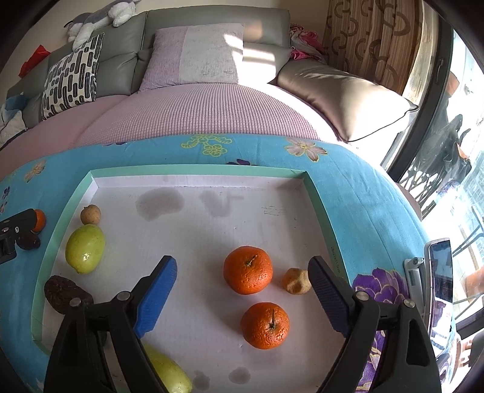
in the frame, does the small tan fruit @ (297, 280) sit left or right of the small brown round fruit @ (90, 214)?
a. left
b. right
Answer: b
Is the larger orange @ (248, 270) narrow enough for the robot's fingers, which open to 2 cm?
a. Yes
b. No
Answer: b
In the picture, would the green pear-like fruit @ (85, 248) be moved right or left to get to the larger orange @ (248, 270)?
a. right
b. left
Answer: a
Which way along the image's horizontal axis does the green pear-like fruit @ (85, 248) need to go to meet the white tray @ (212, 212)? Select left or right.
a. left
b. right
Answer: b
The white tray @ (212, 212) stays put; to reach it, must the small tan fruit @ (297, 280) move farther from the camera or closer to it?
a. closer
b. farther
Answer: b
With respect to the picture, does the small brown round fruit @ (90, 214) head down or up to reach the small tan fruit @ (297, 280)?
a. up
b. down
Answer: b
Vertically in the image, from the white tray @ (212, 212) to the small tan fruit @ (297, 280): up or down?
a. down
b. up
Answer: a
